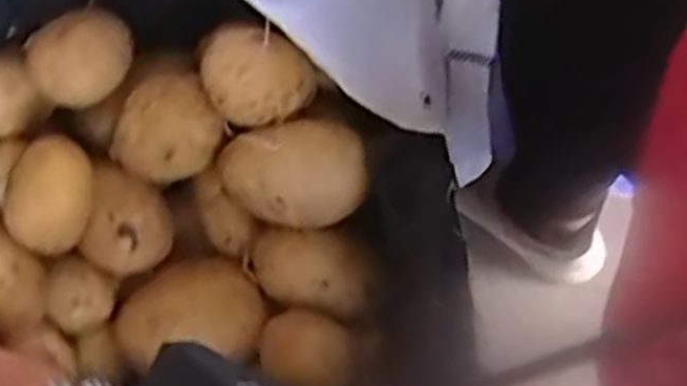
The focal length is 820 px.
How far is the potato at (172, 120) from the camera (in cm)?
58.8
